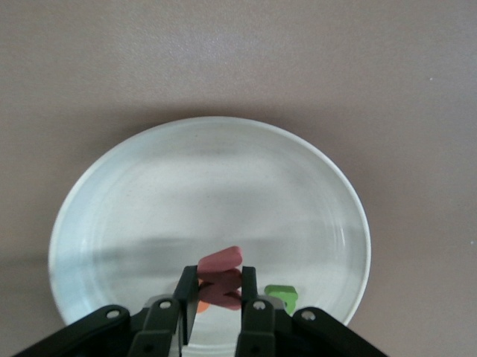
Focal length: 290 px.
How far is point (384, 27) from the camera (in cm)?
17.0
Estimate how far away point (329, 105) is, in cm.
18.1
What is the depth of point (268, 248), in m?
0.202
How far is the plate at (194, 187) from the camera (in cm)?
17.0
